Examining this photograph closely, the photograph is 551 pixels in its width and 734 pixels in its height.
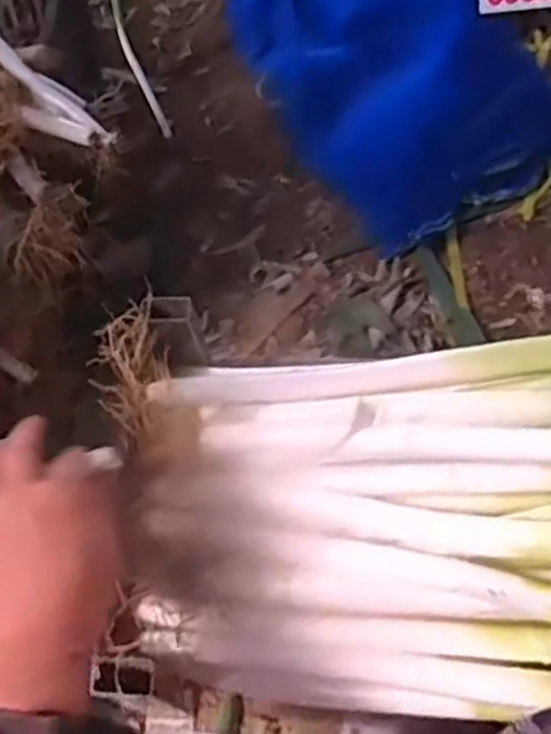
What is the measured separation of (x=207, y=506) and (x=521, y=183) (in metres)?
0.738

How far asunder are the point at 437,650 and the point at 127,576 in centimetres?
20.7

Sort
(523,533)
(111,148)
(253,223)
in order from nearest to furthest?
1. (523,533)
2. (111,148)
3. (253,223)

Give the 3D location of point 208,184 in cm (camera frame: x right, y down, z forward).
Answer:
(-9.3, -25.4, 109.2)

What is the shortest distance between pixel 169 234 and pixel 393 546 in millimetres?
611

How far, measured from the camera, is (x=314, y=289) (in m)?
1.026

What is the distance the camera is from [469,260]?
41.69 inches

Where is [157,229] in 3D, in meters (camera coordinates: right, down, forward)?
(-0.157, -0.183, 1.043)

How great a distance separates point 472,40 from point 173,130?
0.428 m

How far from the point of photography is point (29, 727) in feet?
1.205

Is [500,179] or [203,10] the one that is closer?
[500,179]

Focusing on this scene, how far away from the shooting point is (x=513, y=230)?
1.068 metres

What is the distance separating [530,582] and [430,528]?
6.4cm

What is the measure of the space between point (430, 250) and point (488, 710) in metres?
0.615

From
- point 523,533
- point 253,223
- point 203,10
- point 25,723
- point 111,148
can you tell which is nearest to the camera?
point 25,723

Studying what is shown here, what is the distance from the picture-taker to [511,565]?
533 millimetres

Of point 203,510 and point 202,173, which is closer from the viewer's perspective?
point 203,510

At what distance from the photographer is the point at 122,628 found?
0.554 m

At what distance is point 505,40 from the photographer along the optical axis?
3.503 ft

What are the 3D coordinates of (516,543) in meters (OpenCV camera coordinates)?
(0.145, 0.104, 0.531)

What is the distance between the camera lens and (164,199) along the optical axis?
1.054 metres

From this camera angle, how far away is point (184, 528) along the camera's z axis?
0.580 metres

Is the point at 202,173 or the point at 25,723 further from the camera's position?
the point at 202,173
